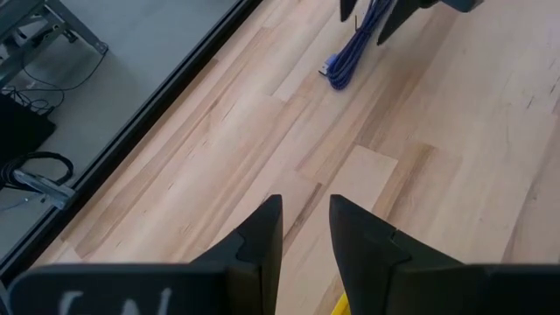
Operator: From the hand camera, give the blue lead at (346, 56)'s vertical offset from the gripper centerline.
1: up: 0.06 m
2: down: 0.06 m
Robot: 1
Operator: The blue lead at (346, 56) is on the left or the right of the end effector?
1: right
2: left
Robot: 1
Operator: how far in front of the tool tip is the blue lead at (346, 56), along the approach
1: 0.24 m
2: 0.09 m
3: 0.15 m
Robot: 1
